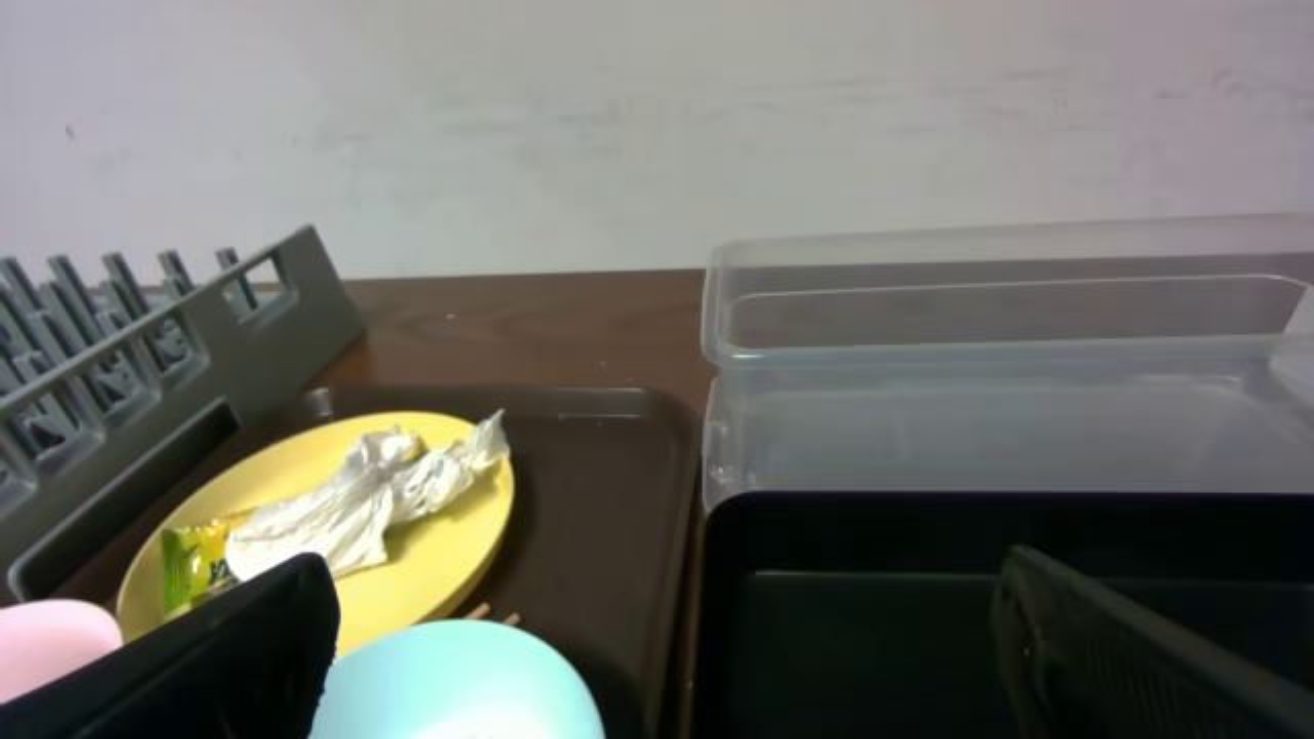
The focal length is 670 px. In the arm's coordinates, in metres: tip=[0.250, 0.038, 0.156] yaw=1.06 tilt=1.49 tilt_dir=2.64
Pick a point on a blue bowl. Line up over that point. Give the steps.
Blue bowl: pixel (462, 688)
Going straight down, the gripper lands: below the picture
Error right in the picture: about -0.087 m
Error up in the picture: about 0.090 m
Picture right, in the arm's axes = (cos(yaw), sin(yaw)) = (cos(1.06), sin(1.06)) = (0.489, 0.872)
Picture up, in the arm's axes = (-sin(yaw), cos(yaw)) = (-0.872, 0.489)
Move = error right * picture right + error up * picture up = -0.087 * (0.489, 0.872) + 0.090 * (-0.872, 0.489) = (-0.121, -0.032) m
New position = tip + move = (0.250, 0.038) + (-0.121, -0.032) = (0.129, 0.006) m
Length of the move = sqrt((-0.121)^2 + (-0.032)^2) = 0.125 m
Lined up already (within 0.02 m)? 0.125 >= 0.02, so no
